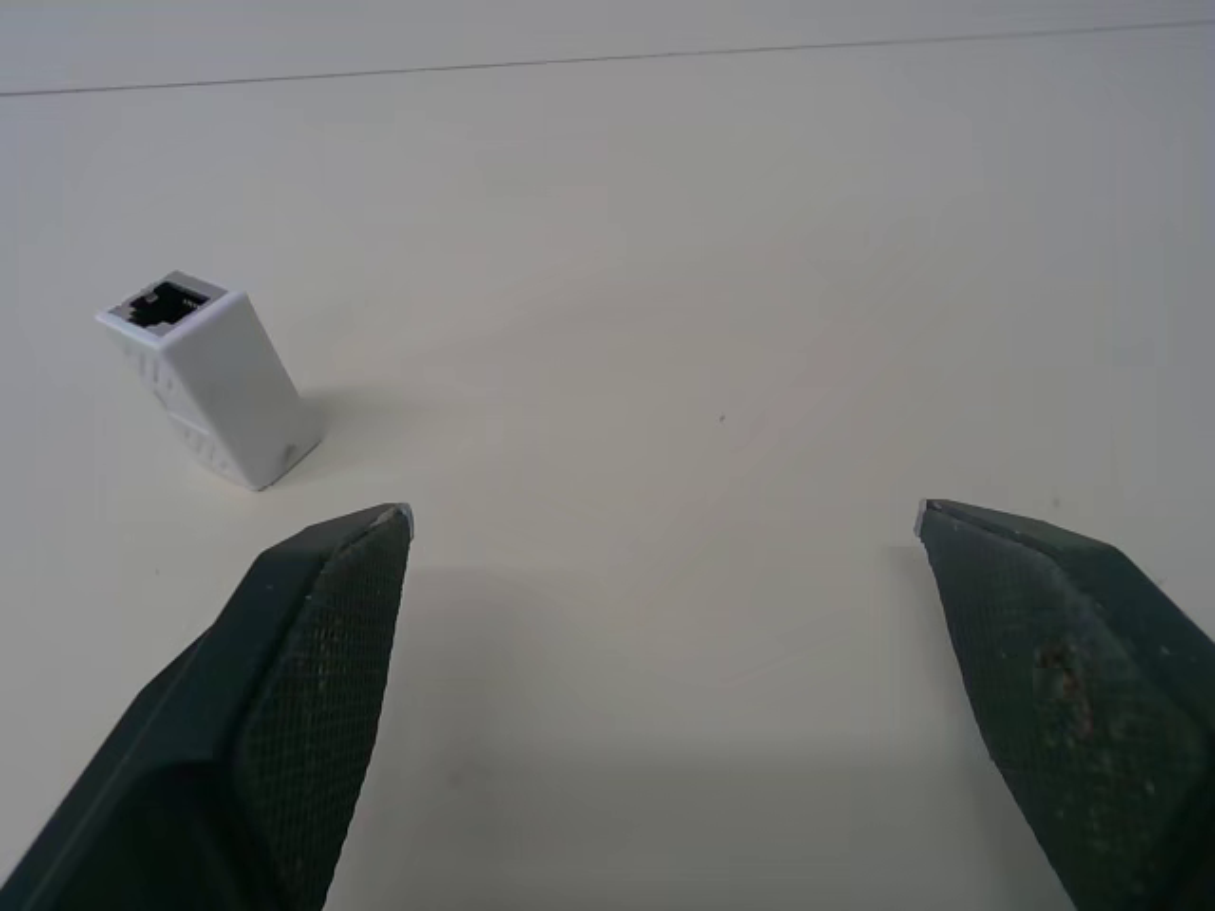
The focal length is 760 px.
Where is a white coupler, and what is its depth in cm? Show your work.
Position in the image: (211, 376)
Opposite edges: (154, 282), (288, 471)
Apparent size = sqrt((288 - 154)**2 + (471 - 282)**2) = 232 px
Real size ~ 3.9 cm
Depth = focal length * real size / apparent size = 760 * 3.9 / 232 = 12.8 cm
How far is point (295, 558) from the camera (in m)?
0.07
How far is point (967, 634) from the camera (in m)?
0.09
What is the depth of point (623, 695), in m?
0.10
